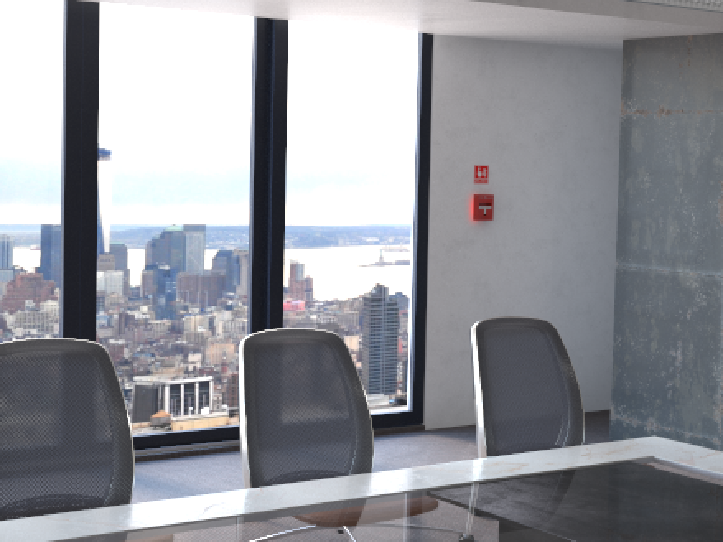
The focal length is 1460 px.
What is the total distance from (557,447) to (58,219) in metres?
3.75

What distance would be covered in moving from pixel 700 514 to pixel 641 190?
496cm

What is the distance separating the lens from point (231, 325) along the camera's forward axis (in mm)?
8813

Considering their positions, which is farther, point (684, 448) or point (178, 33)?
point (178, 33)

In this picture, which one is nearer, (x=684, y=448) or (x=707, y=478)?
(x=707, y=478)

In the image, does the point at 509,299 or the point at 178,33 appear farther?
the point at 509,299

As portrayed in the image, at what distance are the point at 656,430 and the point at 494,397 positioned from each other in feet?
12.6

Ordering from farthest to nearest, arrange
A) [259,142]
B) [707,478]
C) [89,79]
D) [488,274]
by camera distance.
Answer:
[488,274], [259,142], [89,79], [707,478]

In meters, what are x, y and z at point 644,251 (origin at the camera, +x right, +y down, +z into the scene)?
(1.75, -0.12, 8.91)

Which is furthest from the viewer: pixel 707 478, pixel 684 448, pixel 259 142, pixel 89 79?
pixel 259 142

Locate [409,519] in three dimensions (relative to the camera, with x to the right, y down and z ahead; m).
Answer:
(0.14, 0.70, 4.11)

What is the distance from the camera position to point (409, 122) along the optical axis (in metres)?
9.30

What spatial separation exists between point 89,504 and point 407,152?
5078 millimetres

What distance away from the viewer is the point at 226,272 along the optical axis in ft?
28.8

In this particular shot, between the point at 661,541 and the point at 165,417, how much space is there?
16.8 feet

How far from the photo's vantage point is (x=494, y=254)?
971 cm

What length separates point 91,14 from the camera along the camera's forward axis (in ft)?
26.9

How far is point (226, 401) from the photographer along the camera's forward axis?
884cm

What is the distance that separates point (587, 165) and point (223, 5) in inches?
127

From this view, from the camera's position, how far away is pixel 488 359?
17.5 feet

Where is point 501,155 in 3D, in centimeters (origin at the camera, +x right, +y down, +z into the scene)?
(93, -77, 967)

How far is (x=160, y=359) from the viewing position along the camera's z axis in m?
8.59

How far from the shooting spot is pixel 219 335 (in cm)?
878
